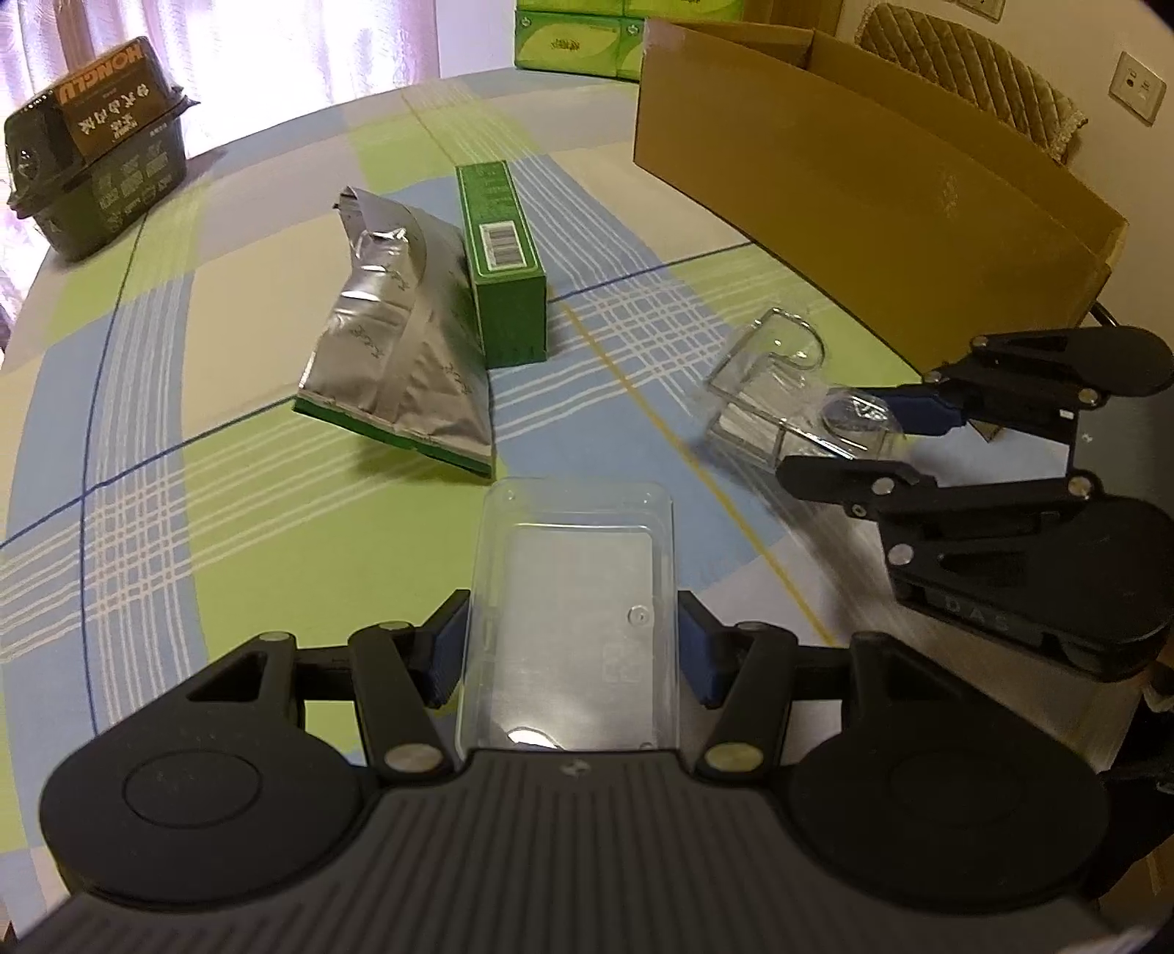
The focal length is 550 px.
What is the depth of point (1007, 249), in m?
0.184
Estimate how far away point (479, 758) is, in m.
0.061
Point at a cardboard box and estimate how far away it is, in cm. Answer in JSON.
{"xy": [899, 197], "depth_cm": 22.3}
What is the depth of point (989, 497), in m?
0.116
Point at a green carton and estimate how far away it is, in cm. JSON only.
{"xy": [507, 273], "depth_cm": 21.6}
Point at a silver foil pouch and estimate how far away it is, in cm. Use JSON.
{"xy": [397, 362], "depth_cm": 20.1}
